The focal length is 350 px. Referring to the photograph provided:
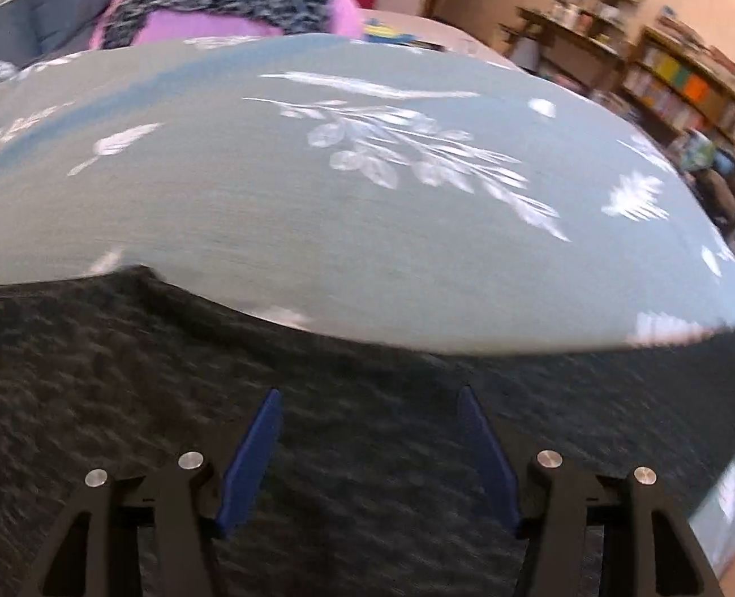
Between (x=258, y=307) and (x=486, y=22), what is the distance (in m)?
4.522

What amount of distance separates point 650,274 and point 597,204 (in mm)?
111

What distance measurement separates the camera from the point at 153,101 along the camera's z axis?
0.963 feet

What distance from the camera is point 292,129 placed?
306 millimetres

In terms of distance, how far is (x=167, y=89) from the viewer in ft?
1.012

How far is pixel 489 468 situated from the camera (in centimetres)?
8.3

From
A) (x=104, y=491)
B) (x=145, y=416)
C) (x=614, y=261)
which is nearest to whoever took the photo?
(x=104, y=491)

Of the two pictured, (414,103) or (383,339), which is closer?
(383,339)

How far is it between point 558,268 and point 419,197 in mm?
134

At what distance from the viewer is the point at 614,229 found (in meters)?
0.330

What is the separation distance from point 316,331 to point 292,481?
0.082 meters

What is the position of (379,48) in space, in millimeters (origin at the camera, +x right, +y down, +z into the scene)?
(19, -407, 462)

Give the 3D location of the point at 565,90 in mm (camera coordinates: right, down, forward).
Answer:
(420, -443, 555)

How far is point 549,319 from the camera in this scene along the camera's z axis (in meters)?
0.230

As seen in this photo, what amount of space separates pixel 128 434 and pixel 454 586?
0.530 feet

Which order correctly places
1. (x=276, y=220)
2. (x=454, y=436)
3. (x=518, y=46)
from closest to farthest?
(x=454, y=436) < (x=276, y=220) < (x=518, y=46)

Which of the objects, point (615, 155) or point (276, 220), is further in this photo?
point (615, 155)

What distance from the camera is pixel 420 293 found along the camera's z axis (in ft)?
0.722

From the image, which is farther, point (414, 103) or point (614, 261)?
point (414, 103)

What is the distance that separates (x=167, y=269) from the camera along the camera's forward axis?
188mm

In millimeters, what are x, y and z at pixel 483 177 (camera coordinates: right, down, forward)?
(117, -122, 323)

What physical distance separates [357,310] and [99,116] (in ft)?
1.195

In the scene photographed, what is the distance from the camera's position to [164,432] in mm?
128
